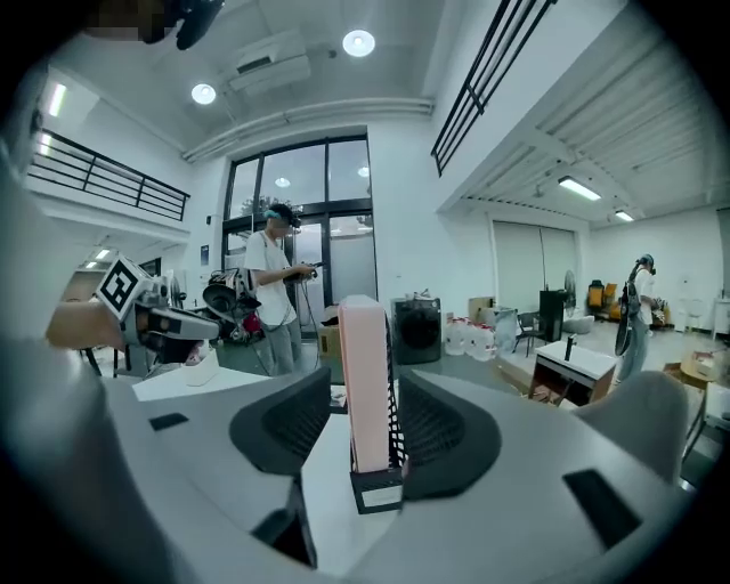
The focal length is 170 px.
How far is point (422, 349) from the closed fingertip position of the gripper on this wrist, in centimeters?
229.6

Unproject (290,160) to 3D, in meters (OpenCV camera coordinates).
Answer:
(-1.756, -2.968, 3.329)

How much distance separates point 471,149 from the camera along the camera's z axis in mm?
1543

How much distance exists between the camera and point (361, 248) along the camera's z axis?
3315 millimetres

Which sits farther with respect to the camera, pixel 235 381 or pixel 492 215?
pixel 492 215

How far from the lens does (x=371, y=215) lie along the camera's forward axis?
3.29 meters

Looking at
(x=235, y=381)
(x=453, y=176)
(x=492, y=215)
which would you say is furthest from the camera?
(x=492, y=215)

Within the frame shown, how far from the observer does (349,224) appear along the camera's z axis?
3.31 m

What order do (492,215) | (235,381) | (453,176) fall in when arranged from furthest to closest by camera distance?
(492,215) → (453,176) → (235,381)

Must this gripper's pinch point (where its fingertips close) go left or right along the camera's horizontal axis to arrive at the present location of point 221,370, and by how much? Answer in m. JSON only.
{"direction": "left", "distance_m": 0.642}

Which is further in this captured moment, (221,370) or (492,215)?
(492,215)

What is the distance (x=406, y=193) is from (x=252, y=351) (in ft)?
13.18

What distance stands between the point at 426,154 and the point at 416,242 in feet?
6.32

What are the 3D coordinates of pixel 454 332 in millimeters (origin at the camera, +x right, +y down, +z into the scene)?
(1266, 649, 2250)

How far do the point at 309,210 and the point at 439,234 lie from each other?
2577 millimetres

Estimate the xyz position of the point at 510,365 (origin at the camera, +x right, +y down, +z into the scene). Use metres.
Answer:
(2.047, 1.113, 1.886)

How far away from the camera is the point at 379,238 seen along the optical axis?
9.877ft

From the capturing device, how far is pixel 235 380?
21.23 inches

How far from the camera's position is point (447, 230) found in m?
2.95

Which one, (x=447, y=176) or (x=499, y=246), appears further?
(x=499, y=246)

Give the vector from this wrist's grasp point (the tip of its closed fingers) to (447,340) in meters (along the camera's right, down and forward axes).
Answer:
(1.198, 0.724, 2.192)

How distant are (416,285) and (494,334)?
1.48 m

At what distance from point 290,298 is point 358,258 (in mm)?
1616

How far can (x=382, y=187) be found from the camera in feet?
9.78

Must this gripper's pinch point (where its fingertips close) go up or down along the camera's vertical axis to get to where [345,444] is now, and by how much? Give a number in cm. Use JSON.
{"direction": "down", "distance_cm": 29.4}

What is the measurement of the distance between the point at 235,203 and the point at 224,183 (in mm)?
661

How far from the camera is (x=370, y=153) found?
2.97 m
